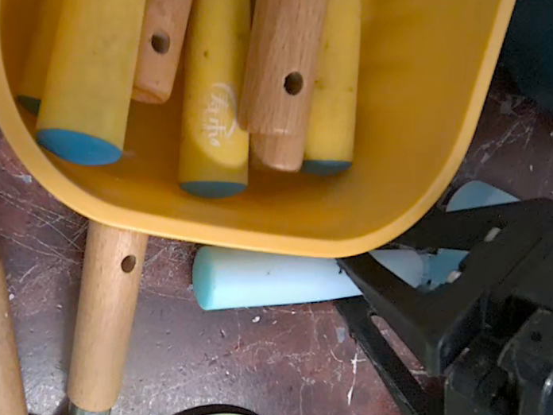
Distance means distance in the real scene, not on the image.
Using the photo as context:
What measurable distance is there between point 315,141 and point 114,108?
89 mm

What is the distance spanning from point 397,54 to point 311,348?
13.1cm

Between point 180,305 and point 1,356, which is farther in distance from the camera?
point 180,305

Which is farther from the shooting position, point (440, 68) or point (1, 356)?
point (440, 68)

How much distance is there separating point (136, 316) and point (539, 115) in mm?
228

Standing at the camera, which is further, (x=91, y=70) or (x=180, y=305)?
(x=180, y=305)

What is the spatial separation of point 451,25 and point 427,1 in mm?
15

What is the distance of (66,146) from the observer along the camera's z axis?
0.14 metres

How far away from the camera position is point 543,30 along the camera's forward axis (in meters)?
0.27

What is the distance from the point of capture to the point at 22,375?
0.20 m

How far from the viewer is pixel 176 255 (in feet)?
0.76

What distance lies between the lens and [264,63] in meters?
0.18

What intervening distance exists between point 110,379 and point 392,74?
0.16m

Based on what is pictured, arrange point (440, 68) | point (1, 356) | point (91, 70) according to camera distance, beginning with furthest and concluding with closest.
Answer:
point (440, 68) → point (1, 356) → point (91, 70)

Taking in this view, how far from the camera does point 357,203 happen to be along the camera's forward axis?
21.2 centimetres

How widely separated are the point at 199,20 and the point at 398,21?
0.08 metres

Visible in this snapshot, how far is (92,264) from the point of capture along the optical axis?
0.19 metres

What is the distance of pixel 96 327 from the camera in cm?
19.2

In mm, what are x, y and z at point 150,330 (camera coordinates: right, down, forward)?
(-57, 52, 232)

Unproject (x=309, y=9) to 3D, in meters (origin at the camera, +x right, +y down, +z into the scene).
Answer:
(0.007, -0.056, 0.180)

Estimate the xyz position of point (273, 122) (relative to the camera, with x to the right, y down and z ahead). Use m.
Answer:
(-0.003, -0.025, 0.182)

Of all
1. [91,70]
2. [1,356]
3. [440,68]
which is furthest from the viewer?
[440,68]

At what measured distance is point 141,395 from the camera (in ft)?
0.77
